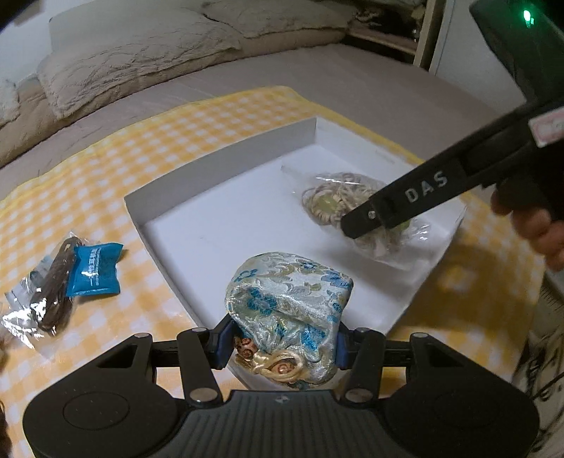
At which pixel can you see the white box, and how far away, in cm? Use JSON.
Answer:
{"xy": [219, 158], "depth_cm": 31.1}

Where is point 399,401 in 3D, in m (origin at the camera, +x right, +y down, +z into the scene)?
(0.030, 0.036, 0.055)

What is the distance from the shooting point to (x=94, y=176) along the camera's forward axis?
1.140 feet

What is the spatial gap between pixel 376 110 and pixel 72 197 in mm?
675

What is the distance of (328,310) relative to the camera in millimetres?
115

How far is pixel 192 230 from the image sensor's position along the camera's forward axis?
0.28m

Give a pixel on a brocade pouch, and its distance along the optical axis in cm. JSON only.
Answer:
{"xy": [289, 303], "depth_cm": 11.6}

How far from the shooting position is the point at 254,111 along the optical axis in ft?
1.61

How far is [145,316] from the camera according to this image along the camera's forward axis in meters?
0.22

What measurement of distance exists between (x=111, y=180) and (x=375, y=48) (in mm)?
1459

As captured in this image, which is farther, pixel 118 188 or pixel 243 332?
pixel 118 188

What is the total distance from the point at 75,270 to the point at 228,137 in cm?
32.2

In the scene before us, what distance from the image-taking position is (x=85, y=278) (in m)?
0.22

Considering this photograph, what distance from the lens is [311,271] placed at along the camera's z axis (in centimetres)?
13.3

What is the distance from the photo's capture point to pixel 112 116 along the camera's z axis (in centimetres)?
49.4

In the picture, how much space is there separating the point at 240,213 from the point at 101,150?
1.146ft

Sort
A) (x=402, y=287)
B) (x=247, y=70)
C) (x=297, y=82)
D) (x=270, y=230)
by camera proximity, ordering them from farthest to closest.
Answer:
1. (x=247, y=70)
2. (x=297, y=82)
3. (x=270, y=230)
4. (x=402, y=287)

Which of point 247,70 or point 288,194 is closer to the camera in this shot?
point 288,194

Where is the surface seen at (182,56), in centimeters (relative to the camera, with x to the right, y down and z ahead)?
(-33.2, -66.8, 64.2)
